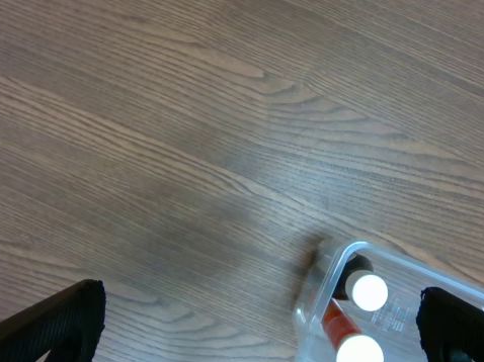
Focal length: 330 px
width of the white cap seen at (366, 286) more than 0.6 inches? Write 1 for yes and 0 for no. 1
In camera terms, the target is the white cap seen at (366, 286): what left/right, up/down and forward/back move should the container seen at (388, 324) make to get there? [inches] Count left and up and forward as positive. 3, 3, -5
